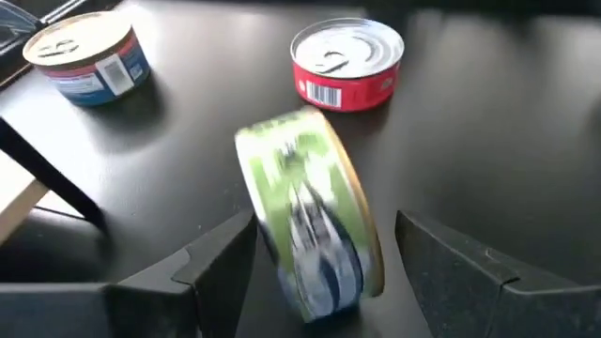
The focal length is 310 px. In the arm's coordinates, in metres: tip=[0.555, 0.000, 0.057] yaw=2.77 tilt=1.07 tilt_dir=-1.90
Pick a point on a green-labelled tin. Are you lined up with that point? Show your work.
Green-labelled tin: pixel (310, 221)
Spot straight below the gripper: (331, 224)
Gap right in the picture ~ -0.006 m
Gap up in the picture ~ -0.010 m
Picture right, in the arm's axes = (cos(yaw), sin(yaw)) = (cos(2.77), sin(2.77)) = (-0.932, 0.363)
Picture up, in the arm's axes = (-sin(yaw), cos(yaw)) = (-0.363, -0.932)
Move = gap right * picture right + gap up * picture up = -0.006 * (-0.932, 0.363) + (-0.010) * (-0.363, -0.932) = (0.009, 0.007) m
Goal = tip + move = (0.555, 0.000) + (0.009, 0.007) = (0.564, 0.007) m
Length of the move = sqrt(0.009**2 + 0.007**2) = 0.011 m
Lined up (within 0.02 m)? 0.011 < 0.02, so yes
